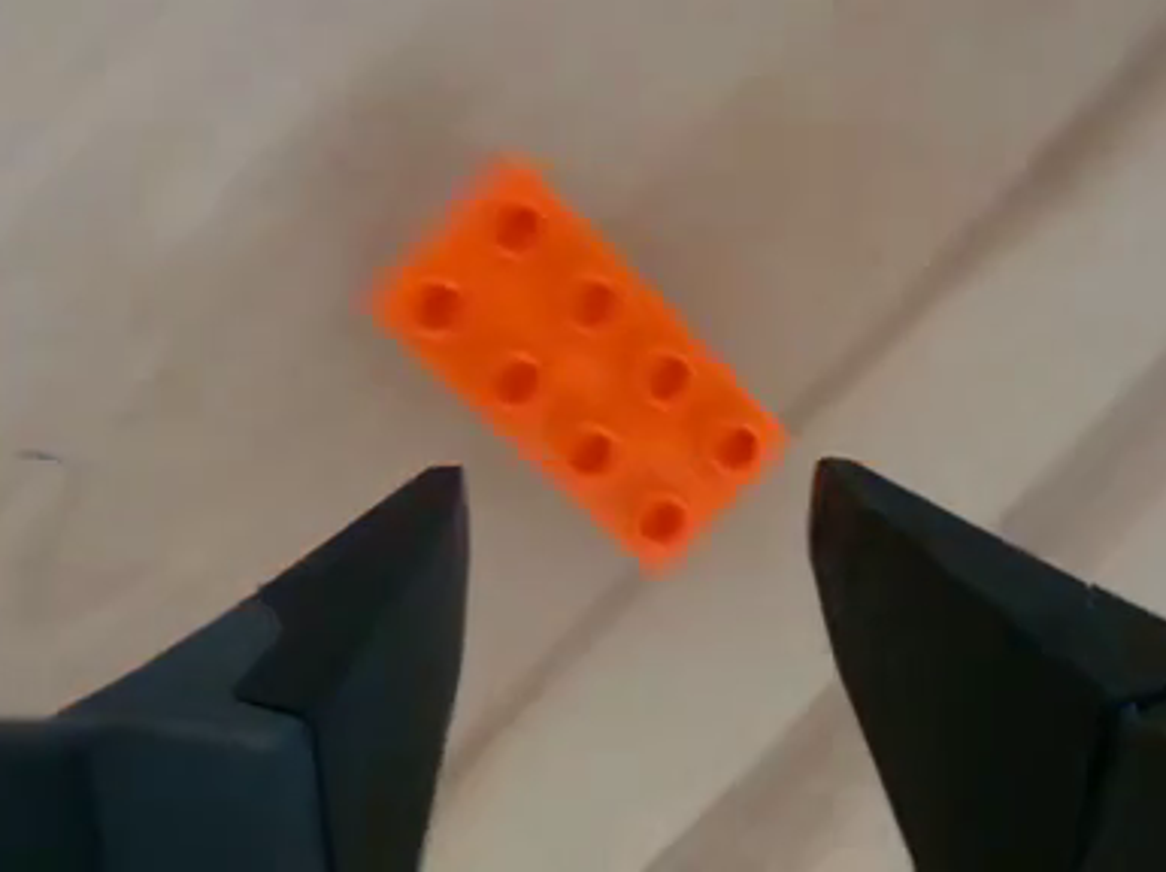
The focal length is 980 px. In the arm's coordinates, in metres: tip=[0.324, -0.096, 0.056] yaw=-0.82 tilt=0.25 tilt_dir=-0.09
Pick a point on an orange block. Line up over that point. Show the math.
Orange block: pixel (579, 358)
Going straight down, the gripper lands at: (566, 414)
Gap right in the picture ≈ 0.002 m
Gap up in the picture ≈ 0.008 m
Picture right, in the arm's axes = (cos(yaw), sin(yaw)) = (cos(-0.82), sin(-0.82)) = (0.682, -0.731)
Picture up, in the arm's axes = (-sin(yaw), cos(yaw)) = (0.731, 0.682)
Move = gap right × picture right + gap up × picture up = 0.002 × (0.682, -0.731) + 0.008 × (0.731, 0.682) = (0.007, 0.004) m
Target = tip + move = (0.324, -0.096) + (0.007, 0.004) = (0.331, -0.092) m
Length of the move = √(0.007² + 0.004²) = 0.008 m
Lined up to begin with (within 0.02 m)? 0.008 < 0.02, so yes
